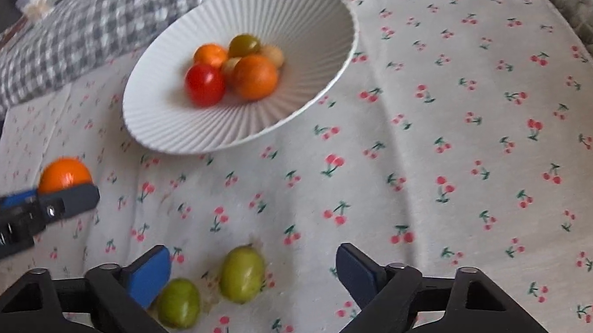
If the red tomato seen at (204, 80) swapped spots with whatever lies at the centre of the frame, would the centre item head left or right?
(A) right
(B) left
B
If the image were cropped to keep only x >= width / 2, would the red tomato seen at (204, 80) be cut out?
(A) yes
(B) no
A
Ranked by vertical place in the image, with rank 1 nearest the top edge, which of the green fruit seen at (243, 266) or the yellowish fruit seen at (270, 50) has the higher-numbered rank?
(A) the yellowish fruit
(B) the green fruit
B
